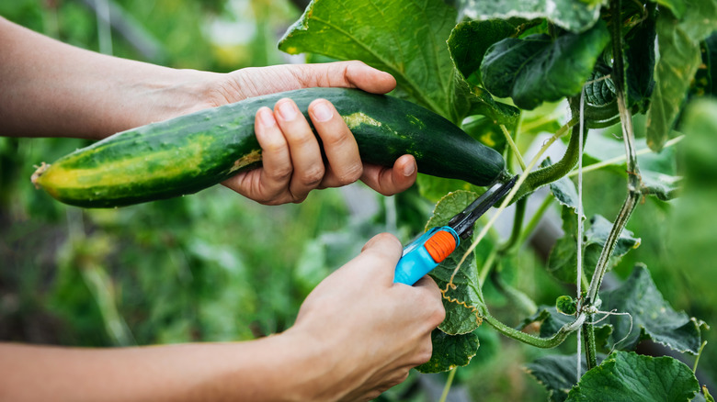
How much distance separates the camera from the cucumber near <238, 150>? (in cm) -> From the viewpoint of this photo, the cucumber near <238, 150> is 39 cm away.
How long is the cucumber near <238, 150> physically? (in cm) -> Physically, the cucumber near <238, 150> is about 26 cm in length.
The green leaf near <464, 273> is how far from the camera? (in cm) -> The green leaf near <464, 273> lies at roughly 41 cm from the camera.
